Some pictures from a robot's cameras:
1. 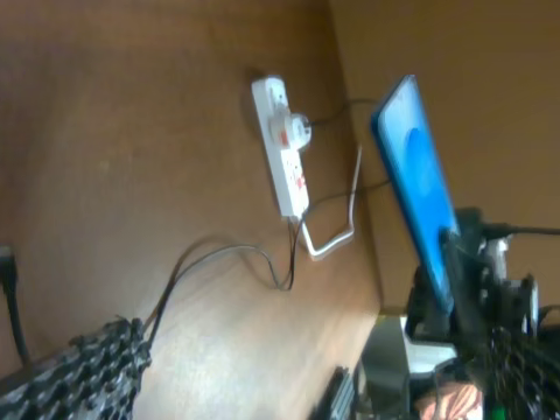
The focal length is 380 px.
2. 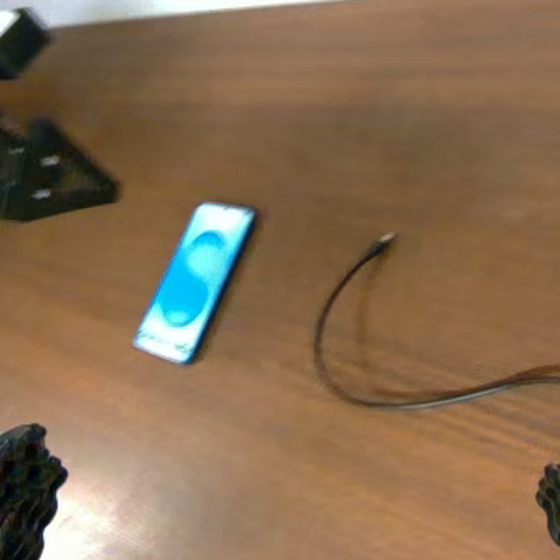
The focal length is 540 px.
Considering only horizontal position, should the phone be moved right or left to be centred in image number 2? Right.
